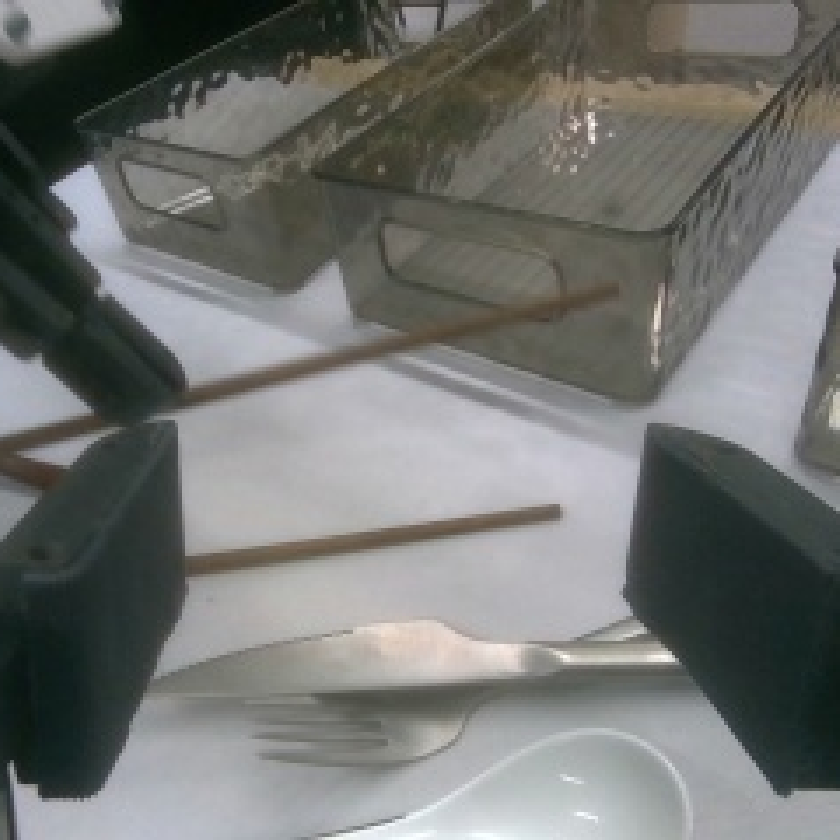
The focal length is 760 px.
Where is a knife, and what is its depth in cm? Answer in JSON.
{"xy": [397, 656], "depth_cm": 22.0}
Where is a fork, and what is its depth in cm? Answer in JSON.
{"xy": [379, 726], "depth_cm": 21.5}
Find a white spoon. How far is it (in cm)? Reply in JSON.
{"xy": [589, 785], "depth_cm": 18.6}
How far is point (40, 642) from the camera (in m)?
0.067
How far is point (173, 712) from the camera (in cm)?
23.9
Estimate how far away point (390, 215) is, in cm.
30.5
